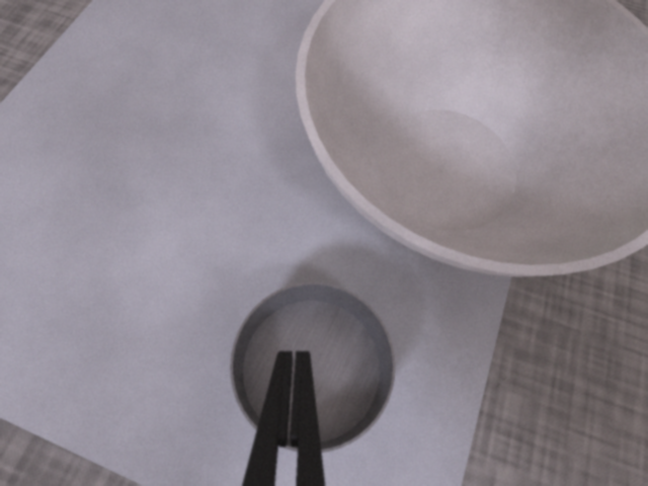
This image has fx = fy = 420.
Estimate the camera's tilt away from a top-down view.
22 deg
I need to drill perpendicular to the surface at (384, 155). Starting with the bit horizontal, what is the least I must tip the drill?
90 deg
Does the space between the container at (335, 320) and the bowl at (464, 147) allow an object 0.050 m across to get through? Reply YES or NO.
NO
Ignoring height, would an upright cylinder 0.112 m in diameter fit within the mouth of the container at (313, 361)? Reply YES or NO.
NO
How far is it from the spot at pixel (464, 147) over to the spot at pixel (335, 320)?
0.124 m
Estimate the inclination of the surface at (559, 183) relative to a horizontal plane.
51 deg
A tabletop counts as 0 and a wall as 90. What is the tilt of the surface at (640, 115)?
66 deg
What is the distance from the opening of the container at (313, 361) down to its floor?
0.025 m
